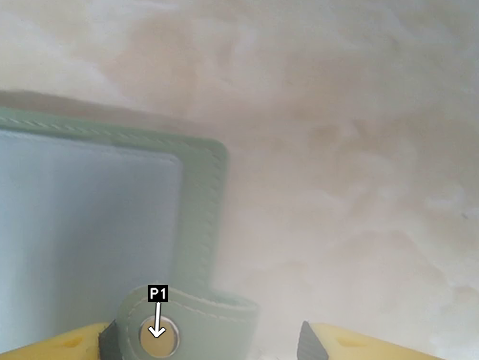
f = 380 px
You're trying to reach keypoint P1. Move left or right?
To grasp keypoint P1, the jaws have to slide left.

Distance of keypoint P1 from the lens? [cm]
Measured from the camera, keypoint P1 is 9 cm away.

